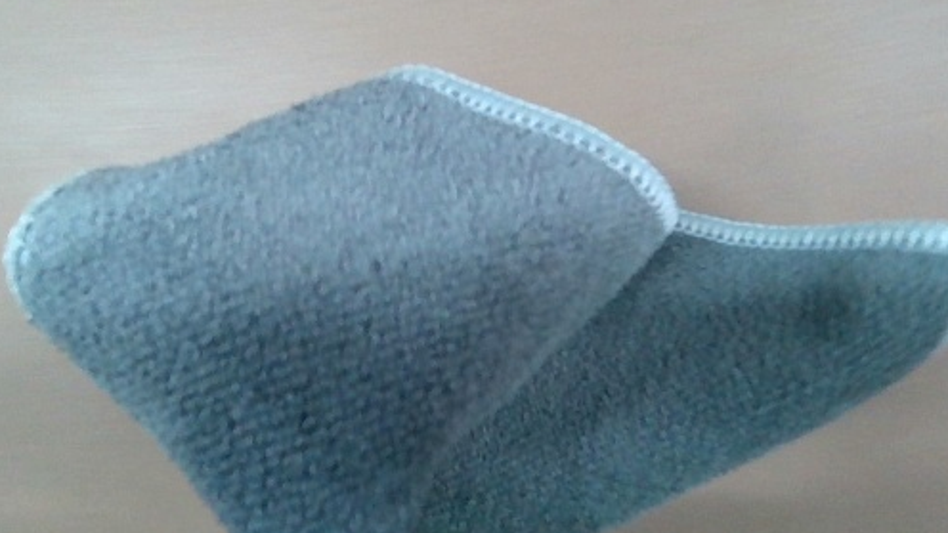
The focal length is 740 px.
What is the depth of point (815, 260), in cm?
16.2
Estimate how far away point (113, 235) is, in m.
0.125
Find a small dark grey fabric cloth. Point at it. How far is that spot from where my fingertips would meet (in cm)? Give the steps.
Where the fingertips would meet: at (372, 516), depth: about 16.4 cm
Small dark grey fabric cloth: at (312, 293), depth: about 12.5 cm
Ahead = object depth - fingertip depth = 12.5 - 16.4 = -3.9 cm
Right of the fingertips: about -0.7 cm
Down from the fingertips: about -5.2 cm
Distance = sqrt(ahead^2 + right^2 + down^2) = sqrt((-3.9)^2 + (-0.7)^2 + (-5.2)^2) = 6.5 cm
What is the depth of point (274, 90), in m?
0.179
